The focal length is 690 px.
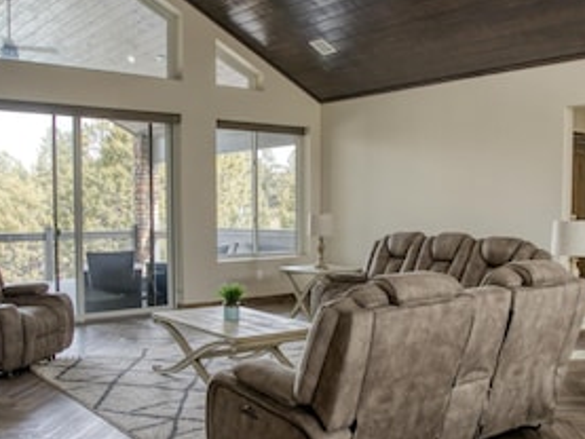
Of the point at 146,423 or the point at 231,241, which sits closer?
the point at 146,423

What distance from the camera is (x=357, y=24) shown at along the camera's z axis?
289 inches

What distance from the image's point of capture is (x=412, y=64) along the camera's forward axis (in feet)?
25.4

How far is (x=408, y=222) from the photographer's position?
327 inches

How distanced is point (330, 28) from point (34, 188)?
140 inches

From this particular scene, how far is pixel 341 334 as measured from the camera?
8.25 feet

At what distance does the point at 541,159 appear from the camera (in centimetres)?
690

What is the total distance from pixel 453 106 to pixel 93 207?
4.12m

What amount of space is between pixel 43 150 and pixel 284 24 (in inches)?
117

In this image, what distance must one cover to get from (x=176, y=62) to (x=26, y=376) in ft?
14.1

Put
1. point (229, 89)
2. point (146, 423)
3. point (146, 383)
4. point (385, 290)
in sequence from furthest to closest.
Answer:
point (229, 89) > point (146, 383) > point (146, 423) > point (385, 290)

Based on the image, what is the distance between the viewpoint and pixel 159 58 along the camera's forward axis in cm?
825

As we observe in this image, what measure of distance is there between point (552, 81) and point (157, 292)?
4.90 m

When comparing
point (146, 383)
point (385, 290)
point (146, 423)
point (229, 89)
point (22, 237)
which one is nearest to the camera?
point (385, 290)

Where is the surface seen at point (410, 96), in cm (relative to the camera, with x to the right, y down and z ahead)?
(142, -147, 828)

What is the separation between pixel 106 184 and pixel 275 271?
257 centimetres

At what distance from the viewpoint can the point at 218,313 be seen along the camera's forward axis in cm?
526

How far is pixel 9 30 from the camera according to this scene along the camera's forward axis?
7.18 meters

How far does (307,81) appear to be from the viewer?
914 centimetres

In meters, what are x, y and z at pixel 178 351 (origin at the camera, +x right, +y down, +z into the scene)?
(-0.99, 1.16, 6.05)

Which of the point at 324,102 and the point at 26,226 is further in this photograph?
the point at 324,102

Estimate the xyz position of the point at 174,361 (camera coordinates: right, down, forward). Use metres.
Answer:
(-0.97, 1.18, 5.67)
